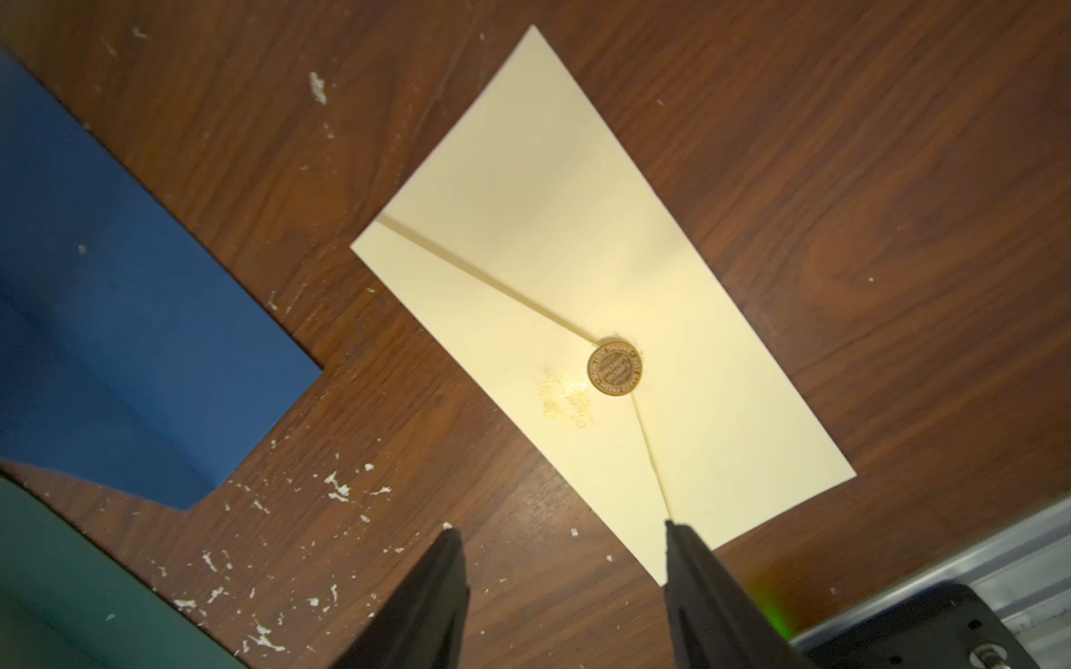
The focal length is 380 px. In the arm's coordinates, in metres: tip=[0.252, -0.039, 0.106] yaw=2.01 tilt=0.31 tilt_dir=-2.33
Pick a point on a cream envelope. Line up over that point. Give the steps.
Cream envelope: at (579, 261)
Spot straight below the gripper: (566, 413)
Error right in the picture ≈ 0.005 m
Error up in the picture ≈ 0.066 m
Picture right, in the arm's axes = (cos(yaw), sin(yaw)) = (cos(2.01), sin(2.01)) = (-0.425, 0.905)
Picture up, in the arm's axes = (-sin(yaw), cos(yaw)) = (-0.905, -0.425)
Move = error right × picture right + error up × picture up = 0.005 × (-0.425, 0.905) + 0.066 × (-0.905, -0.425) = (-0.062, -0.024) m
New position = tip + move = (0.252, -0.039) + (-0.062, -0.024) = (0.190, -0.063) m
Distance to move = √((-0.062)² + (-0.024)²) = 0.066 m
Lined up already (within 0.02 m)? 0.066 ≥ 0.02, so no
